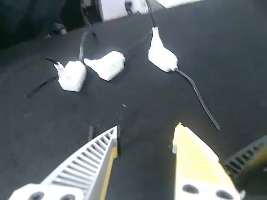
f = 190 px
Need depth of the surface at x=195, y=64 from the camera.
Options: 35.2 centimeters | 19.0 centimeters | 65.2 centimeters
35.2 centimeters
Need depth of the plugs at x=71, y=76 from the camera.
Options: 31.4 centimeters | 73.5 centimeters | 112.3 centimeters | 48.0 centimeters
31.4 centimeters
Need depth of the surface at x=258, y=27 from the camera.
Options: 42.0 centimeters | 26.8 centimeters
42.0 centimeters
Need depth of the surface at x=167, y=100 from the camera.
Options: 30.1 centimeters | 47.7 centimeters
30.1 centimeters
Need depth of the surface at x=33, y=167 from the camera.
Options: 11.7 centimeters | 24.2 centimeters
24.2 centimeters
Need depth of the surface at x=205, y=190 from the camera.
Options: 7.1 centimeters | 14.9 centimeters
7.1 centimeters
